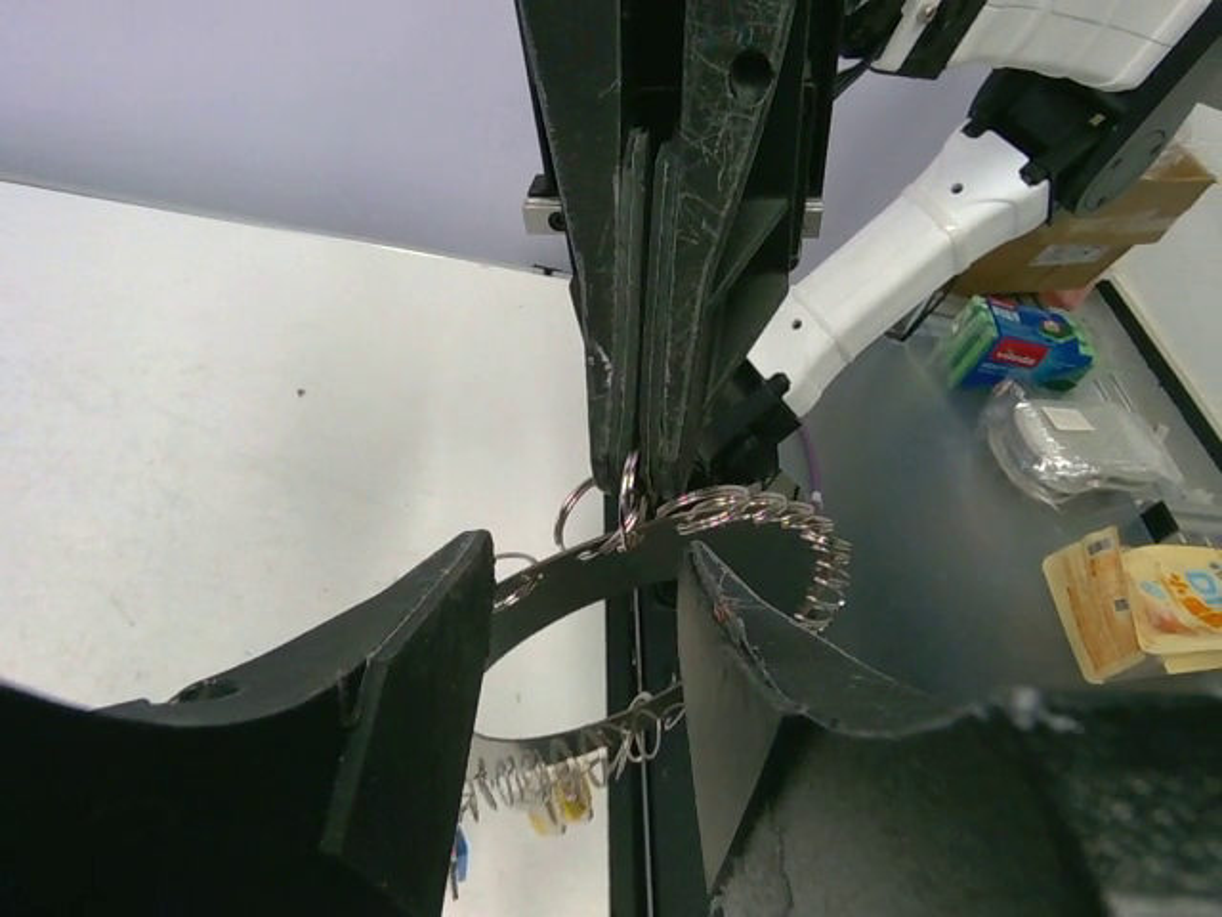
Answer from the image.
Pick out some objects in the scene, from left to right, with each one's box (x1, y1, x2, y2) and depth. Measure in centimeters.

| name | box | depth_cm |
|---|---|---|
| blue green box | [939, 296, 1096, 390] | 71.5 |
| brown cardboard box | [951, 145, 1214, 296] | 90.1 |
| clear plastic bag | [983, 382, 1184, 506] | 65.5 |
| yellow food pouch | [1123, 546, 1222, 655] | 58.0 |

